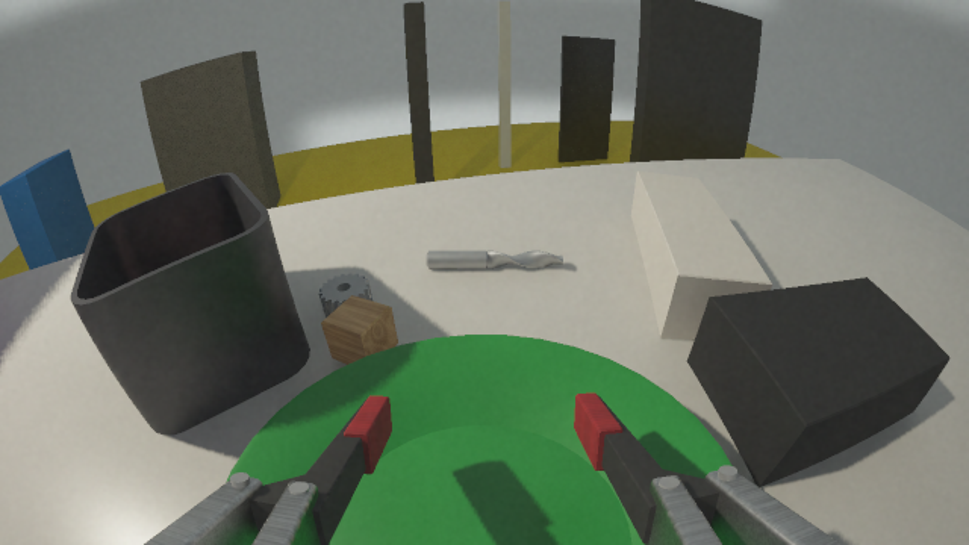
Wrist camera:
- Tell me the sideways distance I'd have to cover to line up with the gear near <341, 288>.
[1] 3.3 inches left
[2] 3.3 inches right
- 1
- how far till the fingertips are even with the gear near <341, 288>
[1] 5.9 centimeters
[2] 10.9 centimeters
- 2
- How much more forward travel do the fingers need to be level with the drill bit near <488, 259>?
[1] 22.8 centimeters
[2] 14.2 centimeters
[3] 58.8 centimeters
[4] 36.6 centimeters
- 2
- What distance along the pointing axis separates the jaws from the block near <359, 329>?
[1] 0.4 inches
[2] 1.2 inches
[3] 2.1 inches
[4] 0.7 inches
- 3
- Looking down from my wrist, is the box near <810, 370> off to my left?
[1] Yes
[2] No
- 2
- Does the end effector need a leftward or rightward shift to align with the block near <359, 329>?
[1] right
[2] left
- 2
